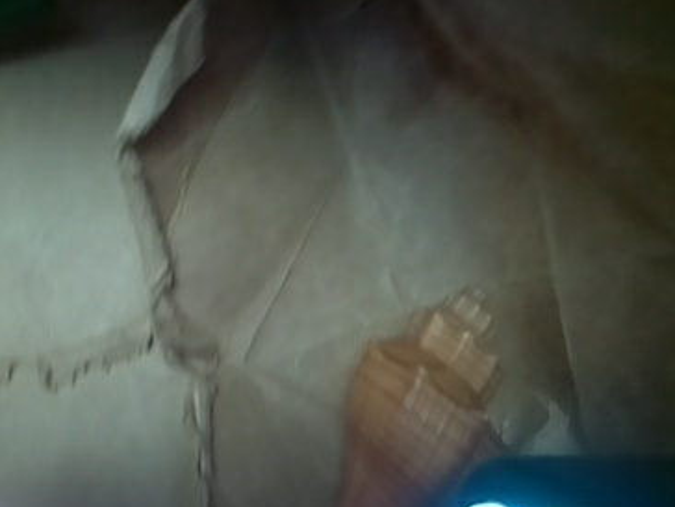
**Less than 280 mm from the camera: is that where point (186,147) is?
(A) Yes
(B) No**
A

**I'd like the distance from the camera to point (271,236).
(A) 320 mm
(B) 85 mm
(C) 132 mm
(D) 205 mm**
C

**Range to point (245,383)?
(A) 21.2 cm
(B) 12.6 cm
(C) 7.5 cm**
B

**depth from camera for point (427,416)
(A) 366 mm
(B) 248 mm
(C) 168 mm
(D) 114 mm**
D

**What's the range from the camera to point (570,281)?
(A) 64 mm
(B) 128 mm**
B

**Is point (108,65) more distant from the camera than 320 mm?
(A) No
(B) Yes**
A

